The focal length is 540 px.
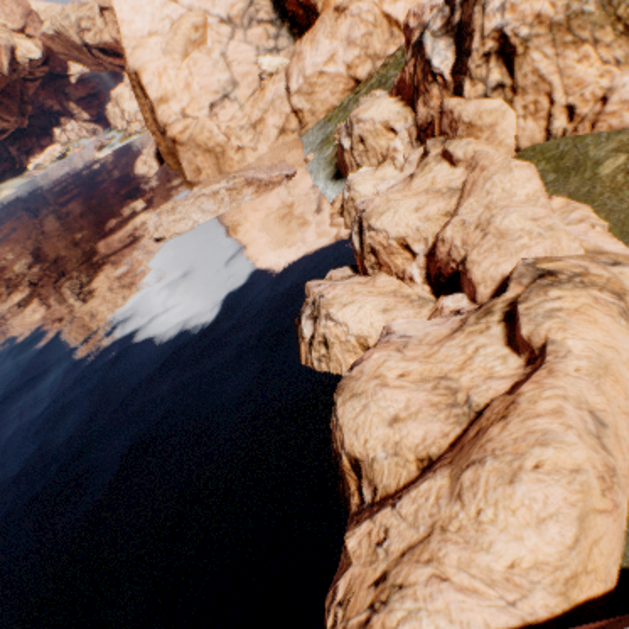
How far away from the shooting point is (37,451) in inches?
1037

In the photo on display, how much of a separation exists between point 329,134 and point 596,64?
88.2ft

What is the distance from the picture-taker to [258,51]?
196ft

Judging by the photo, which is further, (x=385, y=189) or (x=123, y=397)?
(x=385, y=189)

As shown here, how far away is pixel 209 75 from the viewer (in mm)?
59029

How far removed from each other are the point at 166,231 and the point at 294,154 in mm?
13894

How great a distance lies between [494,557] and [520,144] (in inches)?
831

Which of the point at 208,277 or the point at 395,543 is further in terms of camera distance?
the point at 208,277

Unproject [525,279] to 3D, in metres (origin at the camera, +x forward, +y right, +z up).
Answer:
(14.64, 5.73, 0.97)

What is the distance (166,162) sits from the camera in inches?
2647

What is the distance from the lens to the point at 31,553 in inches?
805

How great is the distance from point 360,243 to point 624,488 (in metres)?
17.3

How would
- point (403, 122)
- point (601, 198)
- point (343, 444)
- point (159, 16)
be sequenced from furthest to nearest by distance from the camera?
point (159, 16), point (403, 122), point (601, 198), point (343, 444)

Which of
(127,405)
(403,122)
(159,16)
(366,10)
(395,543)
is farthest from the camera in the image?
(159,16)

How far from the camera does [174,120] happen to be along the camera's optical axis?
5639 centimetres

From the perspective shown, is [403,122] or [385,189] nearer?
[385,189]

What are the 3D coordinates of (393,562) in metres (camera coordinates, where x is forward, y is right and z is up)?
(8.98, 1.32, -4.13)

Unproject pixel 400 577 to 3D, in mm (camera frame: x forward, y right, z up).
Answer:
(8446, 1348, -4122)

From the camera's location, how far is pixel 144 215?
55212 mm

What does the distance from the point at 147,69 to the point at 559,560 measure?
2406 inches

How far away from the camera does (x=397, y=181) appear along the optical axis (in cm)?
2866

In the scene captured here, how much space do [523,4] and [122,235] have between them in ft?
134

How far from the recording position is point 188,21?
57.3 metres
